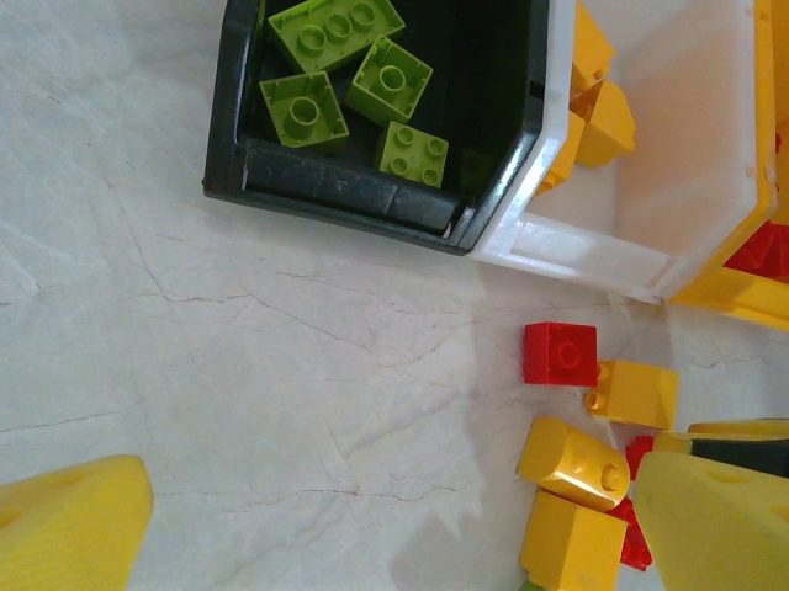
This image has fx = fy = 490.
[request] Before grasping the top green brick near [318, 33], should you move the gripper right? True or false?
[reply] False.
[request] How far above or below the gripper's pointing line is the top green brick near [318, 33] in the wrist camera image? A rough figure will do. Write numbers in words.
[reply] Up eight centimetres.
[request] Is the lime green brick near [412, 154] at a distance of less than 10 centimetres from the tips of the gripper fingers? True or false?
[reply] False.
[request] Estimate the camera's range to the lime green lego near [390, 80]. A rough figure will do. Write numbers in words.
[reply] Twenty-four centimetres.
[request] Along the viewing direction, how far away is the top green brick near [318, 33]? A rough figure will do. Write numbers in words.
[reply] Twenty-three centimetres.
